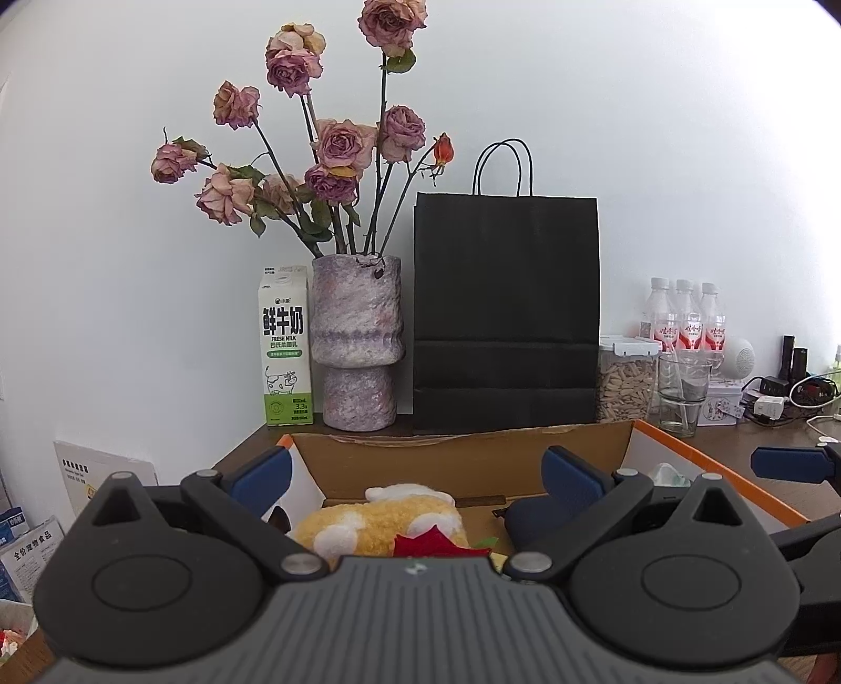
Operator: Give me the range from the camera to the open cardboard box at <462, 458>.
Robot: about 33.1 centimetres
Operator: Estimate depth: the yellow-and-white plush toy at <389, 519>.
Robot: about 20.0 centimetres
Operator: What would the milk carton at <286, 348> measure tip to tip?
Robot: about 23.4 centimetres
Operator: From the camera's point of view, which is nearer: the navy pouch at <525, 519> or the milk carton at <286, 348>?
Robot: the navy pouch
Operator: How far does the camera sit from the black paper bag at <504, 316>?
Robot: about 50.6 centimetres
